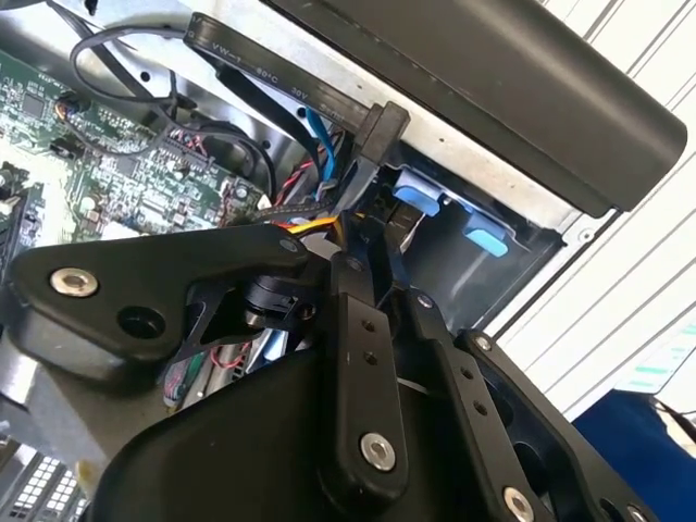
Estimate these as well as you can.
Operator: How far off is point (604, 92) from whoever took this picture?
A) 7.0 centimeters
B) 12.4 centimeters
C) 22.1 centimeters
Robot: B) 12.4 centimeters
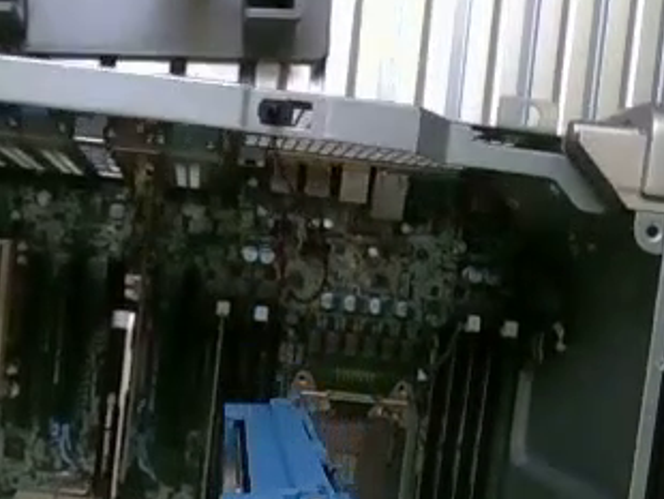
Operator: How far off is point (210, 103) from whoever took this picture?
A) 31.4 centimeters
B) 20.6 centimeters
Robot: A) 31.4 centimeters
